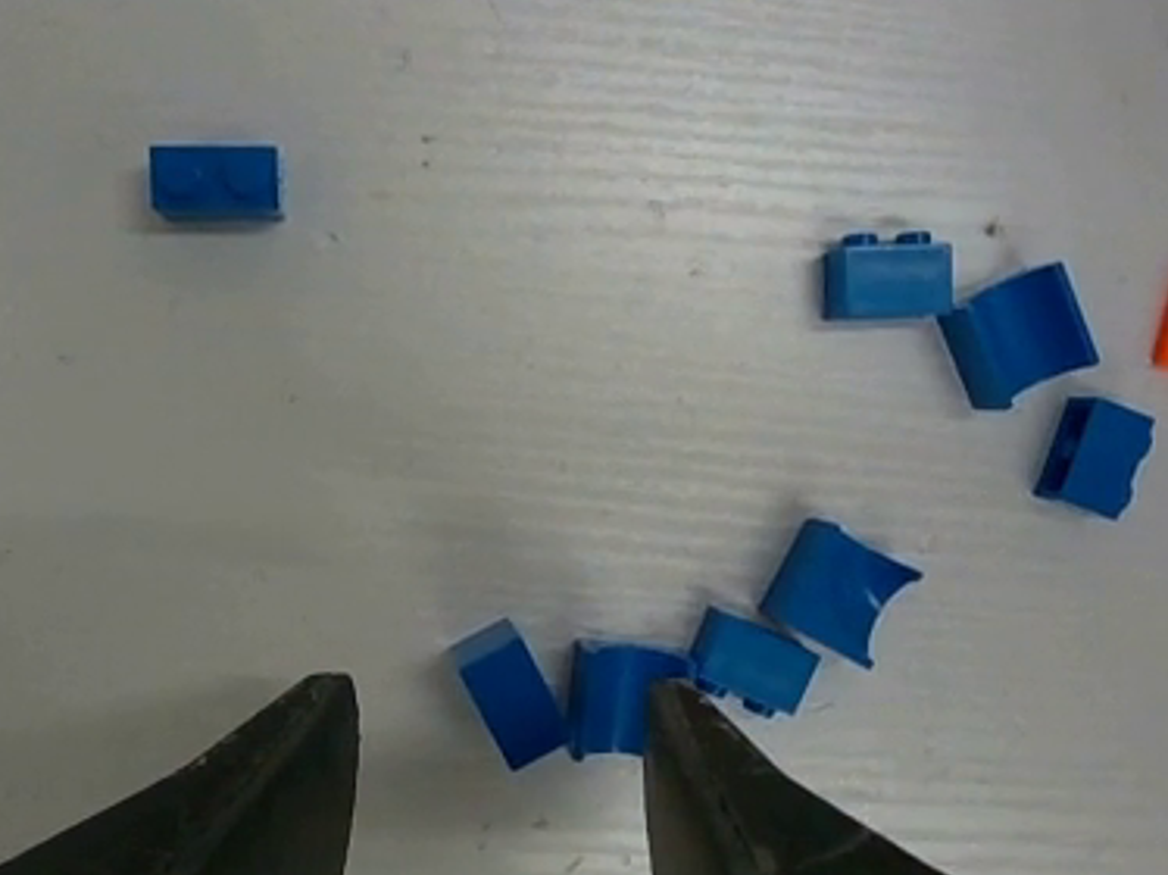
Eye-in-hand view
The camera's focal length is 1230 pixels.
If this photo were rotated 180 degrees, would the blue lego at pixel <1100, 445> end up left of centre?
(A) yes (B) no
(A)

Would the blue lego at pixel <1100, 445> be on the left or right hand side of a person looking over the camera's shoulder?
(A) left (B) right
(B)

